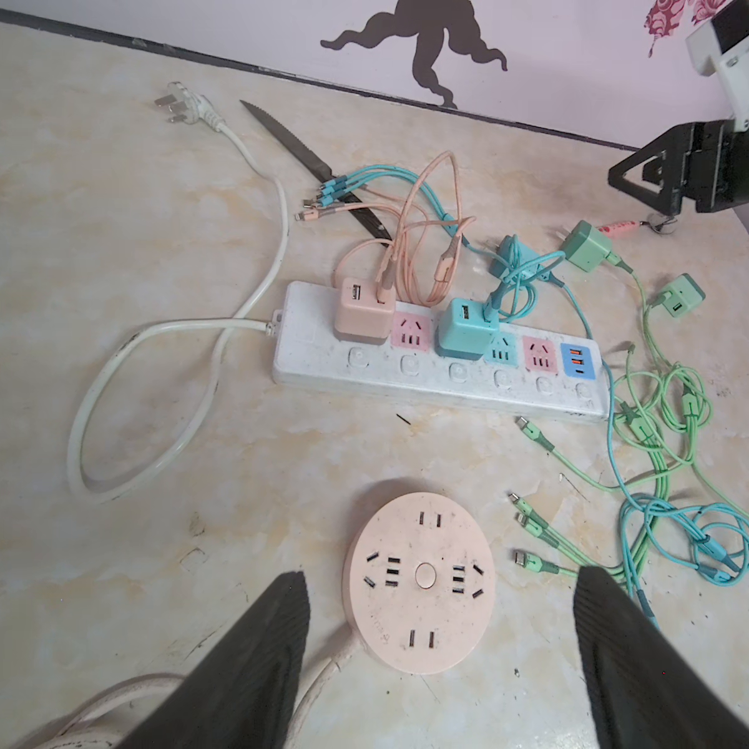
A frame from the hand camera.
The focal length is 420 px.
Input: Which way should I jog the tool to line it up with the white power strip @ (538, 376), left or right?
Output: My answer: right.
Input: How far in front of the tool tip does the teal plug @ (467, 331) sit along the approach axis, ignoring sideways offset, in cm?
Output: The teal plug @ (467, 331): 23.5 centimeters.
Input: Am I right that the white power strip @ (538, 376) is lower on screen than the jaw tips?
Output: No.
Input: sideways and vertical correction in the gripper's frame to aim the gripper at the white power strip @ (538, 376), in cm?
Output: You'd move 9.2 centimeters to the right and 9.7 centimeters down.
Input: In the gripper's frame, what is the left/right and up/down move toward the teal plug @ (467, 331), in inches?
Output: In the gripper frame, pointing the fingers straight at the teal plug @ (467, 331) calls for a shift of 0.9 inches to the right and 1.6 inches down.
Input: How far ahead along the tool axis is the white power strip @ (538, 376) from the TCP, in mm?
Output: Roughly 271 millimeters.
